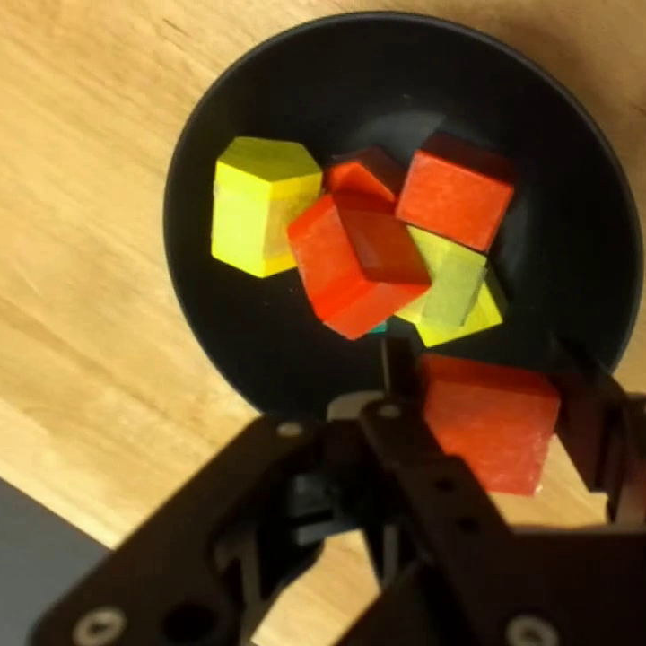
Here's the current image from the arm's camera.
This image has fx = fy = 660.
- the yellow block at pixel column 263, row 207 long side: 5.2 centimeters
- the yellow block at pixel column 263, row 207 real width: 3.2 centimeters
- closest between the topmost red block at pixel column 358, row 266 and the held red block at pixel column 492, row 426: the held red block
- line length the topmost red block at pixel column 358, row 266 to the black bowl at pixel column 586, row 224: 8.4 centimeters
